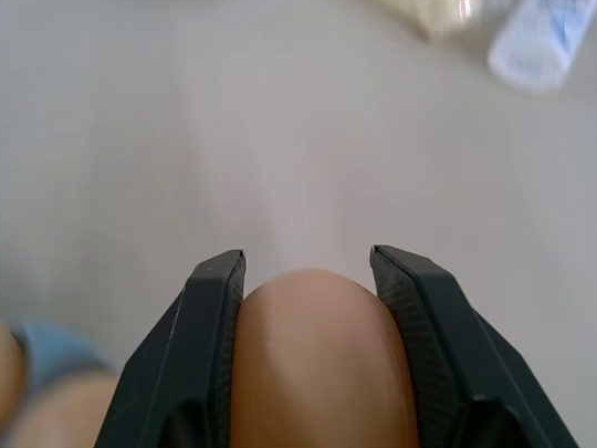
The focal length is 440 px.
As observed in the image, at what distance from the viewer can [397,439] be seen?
0.215ft

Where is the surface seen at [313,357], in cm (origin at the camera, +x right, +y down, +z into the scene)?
(0.2, 2.2, 7.0)

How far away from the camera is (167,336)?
64 millimetres

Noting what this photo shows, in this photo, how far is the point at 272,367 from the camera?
70mm

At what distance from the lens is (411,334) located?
7.3 centimetres

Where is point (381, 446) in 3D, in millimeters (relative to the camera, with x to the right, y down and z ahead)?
(12, 33, 64)

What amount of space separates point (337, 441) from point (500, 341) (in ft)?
0.09

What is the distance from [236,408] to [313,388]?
0.044 ft

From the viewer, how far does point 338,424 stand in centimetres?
6.4

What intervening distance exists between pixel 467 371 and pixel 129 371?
4.6 centimetres

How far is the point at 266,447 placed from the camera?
0.07 metres

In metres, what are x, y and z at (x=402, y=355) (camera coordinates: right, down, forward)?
(0.018, 0.023, 0.075)

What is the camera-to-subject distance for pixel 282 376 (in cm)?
6.9

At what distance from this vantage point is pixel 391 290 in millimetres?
85

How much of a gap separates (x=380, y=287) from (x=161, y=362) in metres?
0.05

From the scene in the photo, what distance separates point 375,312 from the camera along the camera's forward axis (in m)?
0.08
